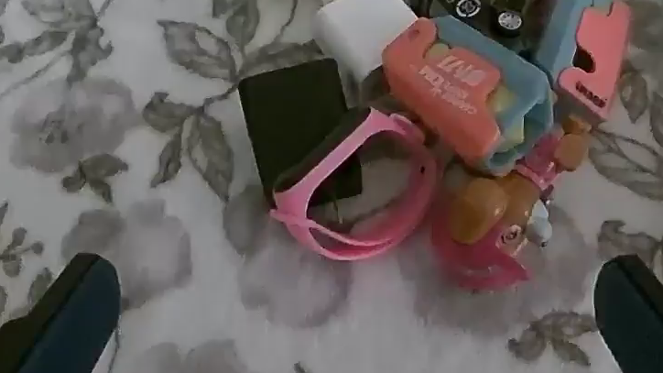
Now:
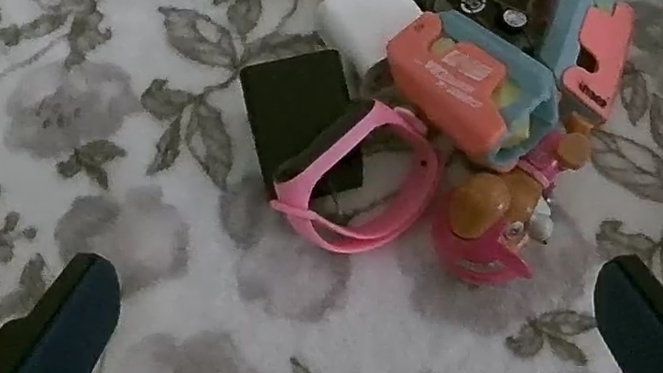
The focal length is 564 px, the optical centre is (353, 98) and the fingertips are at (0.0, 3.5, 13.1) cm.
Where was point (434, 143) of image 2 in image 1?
[432, 149]
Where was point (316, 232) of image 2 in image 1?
[316, 240]
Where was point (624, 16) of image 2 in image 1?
[622, 14]
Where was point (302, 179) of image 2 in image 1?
[300, 188]
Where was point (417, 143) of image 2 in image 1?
[415, 150]
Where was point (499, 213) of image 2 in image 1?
[496, 218]
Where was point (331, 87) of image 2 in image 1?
[329, 96]
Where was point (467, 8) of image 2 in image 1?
[462, 13]
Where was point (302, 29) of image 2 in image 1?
[300, 38]
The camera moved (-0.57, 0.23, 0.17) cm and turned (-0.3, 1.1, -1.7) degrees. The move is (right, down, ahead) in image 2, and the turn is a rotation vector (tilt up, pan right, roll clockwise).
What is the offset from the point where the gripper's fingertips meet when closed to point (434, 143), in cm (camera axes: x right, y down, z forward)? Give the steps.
Match in image 1: (432, 149)
Lens distortion: small
Without the rotation = (432, 149) rotated by (0.3, -1.1, 1.7) degrees = (419, 148)
Shift in x = 419 - 434 = -15 px
Pixels from centre = 419 - 353 = 66 px
Depth = (focal length * move right - pixels from centre * move ahead) / shift = (564 * (-0.57) - 66 * 0.17) / (-15) = (-321.48 - 11.22) / (-15) = -332.7 / (-15) = 22.2 cm
Right of the camera = (x - centre x) * depth / focal length = (434 - 353) * 22.2 / 564 = 3.2 cm
Down from the camera = (y - centre y) * depth / focal length = (143 - 98) * 22.2 / 564 = 1.8 cm
Offset = (right, down, depth) - fingertips = (3.2, 1.8, 22.2) - (0.0, 3.5, 13.1) = (3.2, -1.7, 9.1) cm
Between the fingers? no
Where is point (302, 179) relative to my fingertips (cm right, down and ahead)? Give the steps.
Match in image 1: (300, 188)
Lens distortion: small
Without the rotation = (300, 188) rotated by (0.3, -1.1, 1.7) degrees = (286, 183)
Shift in x = 286 - 302 = -16 px
Pixels from centre = 286 - 353 = -67 px
Depth = (focal length * move right - pixels from centre * move ahead) / shift = (564 * (-0.57) - (-67) * 0.17) / (-16) = (-321.48 - (-11.39)) / (-16) = -310.09 / (-16) = 19.4 cm
Right of the camera = (x - centre x) * depth / focal length = (302 - 353) * 19.4 / 564 = -1.8 cm
Down from the camera = (y - centre y) * depth / focal length = (179 - 98) * 19.4 / 564 = 2.8 cm
Offset = (right, down, depth) - fingertips = (-1.8, 2.8, 19.4) - (0.0, 3.5, 13.1) = (-1.8, -0.7, 6.3) cm
Between the fingers? no
